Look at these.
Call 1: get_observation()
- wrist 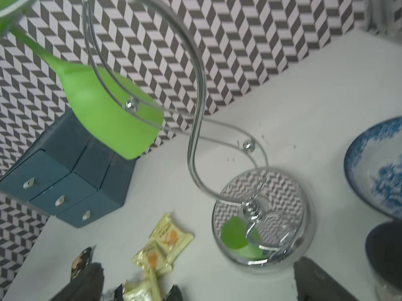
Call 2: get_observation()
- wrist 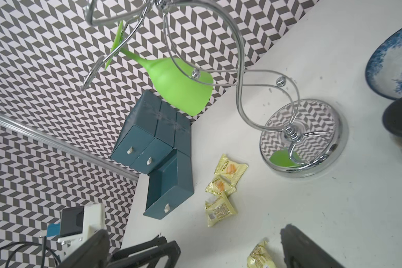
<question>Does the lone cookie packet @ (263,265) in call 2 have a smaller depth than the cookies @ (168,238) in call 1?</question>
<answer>Yes</answer>
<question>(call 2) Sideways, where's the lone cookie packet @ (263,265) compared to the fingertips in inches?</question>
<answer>right: 4.5</answer>
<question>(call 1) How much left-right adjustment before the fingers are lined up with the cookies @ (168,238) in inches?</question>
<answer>left: 1.3</answer>
